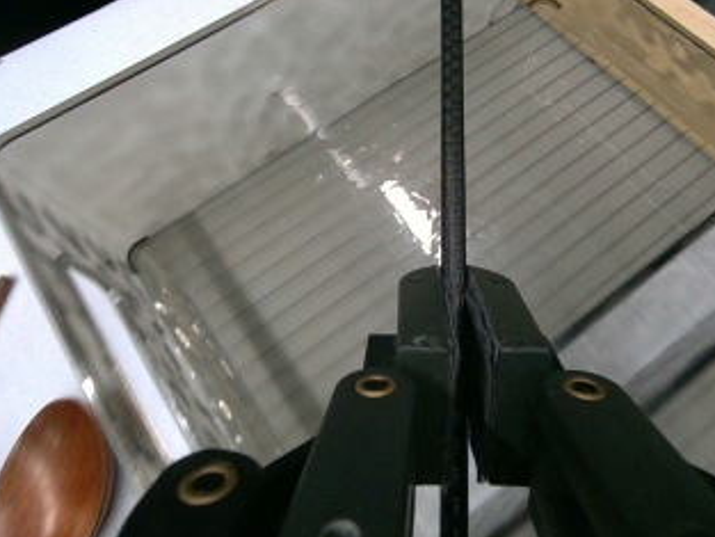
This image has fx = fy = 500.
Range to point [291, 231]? 22.5 cm
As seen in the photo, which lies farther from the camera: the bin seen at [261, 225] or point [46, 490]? the bin seen at [261, 225]
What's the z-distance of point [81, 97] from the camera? 16.9 cm
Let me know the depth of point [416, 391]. 7.5 cm
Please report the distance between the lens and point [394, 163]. 23.1 cm
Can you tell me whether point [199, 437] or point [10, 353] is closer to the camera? point [199, 437]
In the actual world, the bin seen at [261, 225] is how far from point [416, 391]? 16.6 cm
